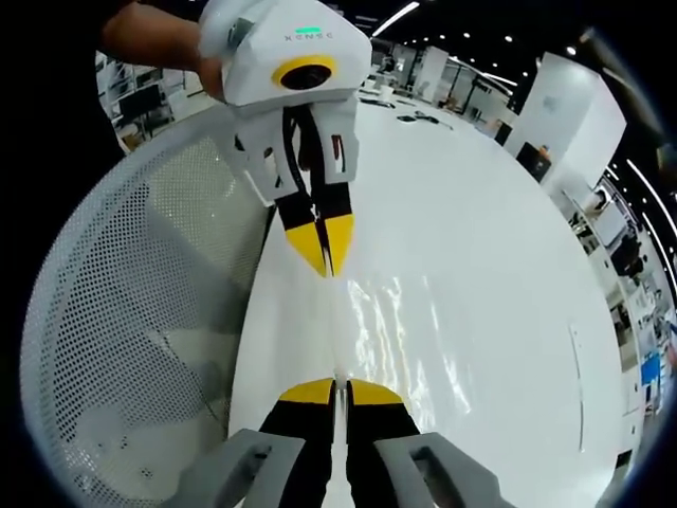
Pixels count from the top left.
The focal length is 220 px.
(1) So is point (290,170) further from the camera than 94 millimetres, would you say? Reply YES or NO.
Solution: YES.
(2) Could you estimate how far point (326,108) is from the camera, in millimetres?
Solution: 111
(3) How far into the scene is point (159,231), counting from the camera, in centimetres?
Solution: 14.7
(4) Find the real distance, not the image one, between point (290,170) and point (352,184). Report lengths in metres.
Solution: 0.241
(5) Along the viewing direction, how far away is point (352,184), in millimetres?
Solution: 346
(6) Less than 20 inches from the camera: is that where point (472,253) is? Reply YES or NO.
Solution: YES.
